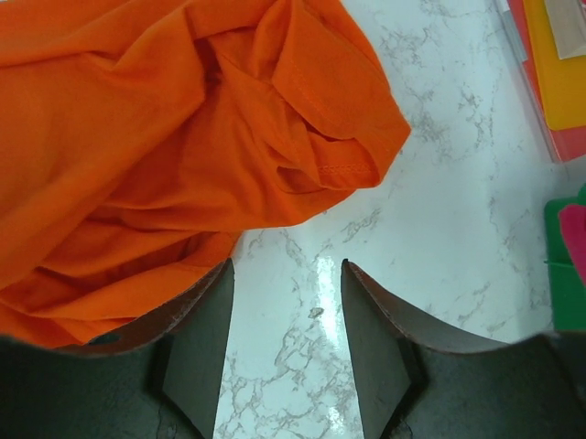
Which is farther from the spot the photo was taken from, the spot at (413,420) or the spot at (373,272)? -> the spot at (373,272)
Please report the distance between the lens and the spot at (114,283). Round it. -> 25 cm
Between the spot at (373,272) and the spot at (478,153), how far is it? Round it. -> 13 cm
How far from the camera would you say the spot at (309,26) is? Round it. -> 22 cm
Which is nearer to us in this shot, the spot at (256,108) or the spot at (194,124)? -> the spot at (256,108)
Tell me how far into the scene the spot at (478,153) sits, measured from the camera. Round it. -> 29 cm
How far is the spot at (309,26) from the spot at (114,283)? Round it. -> 22 cm
